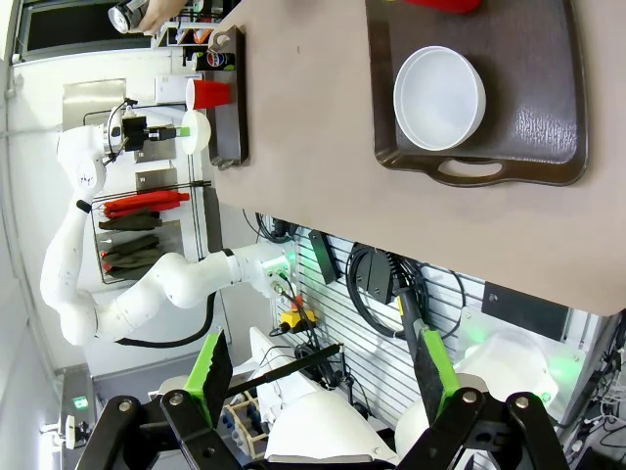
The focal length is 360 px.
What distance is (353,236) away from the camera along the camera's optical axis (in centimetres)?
59.2

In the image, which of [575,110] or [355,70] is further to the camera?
[355,70]

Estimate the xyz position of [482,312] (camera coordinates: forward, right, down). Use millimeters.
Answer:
(542, 275, 117)

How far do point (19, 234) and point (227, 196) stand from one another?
3.634m

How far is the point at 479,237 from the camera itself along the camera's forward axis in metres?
0.387

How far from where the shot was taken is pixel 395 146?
0.467 m

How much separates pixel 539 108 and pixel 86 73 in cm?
415.3

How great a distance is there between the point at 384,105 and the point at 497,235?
0.227 meters

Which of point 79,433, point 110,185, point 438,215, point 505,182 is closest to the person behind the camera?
point 505,182

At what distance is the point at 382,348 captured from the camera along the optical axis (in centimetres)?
81.6

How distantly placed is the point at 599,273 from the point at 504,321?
0.263 m

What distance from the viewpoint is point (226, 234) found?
420.1cm

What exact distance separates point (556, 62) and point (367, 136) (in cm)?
30.3

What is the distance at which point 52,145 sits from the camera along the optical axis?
2.978 metres

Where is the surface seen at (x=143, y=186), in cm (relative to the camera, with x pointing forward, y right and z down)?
(372.6, -201.1, -64.7)

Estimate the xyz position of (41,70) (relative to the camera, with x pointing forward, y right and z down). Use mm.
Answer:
(2650, -2974, -1857)

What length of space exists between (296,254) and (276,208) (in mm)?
285

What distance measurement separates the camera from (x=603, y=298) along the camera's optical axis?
26.4 centimetres

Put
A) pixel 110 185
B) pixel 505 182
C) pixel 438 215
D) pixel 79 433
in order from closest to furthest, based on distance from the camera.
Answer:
1. pixel 505 182
2. pixel 438 215
3. pixel 79 433
4. pixel 110 185

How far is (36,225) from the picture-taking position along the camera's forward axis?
121.93 inches

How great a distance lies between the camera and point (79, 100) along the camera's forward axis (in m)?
2.999

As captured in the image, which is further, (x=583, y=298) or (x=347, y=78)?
(x=347, y=78)

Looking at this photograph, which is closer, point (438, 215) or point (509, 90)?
point (509, 90)
